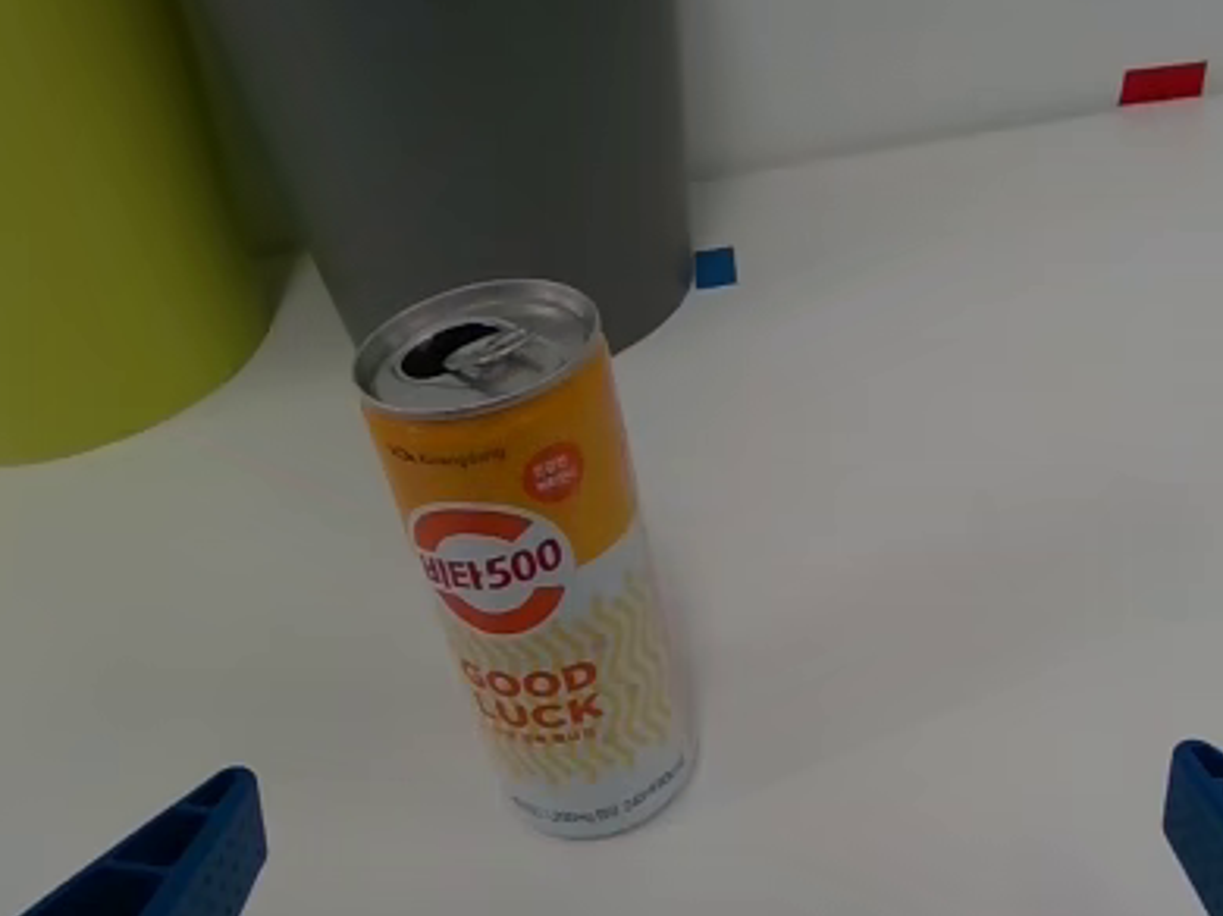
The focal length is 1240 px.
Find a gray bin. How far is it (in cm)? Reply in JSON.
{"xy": [440, 10], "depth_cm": 40.7}
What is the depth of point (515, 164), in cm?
44.9
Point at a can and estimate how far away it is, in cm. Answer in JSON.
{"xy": [534, 566], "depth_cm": 25.6}
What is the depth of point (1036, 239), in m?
0.542
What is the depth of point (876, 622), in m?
0.360
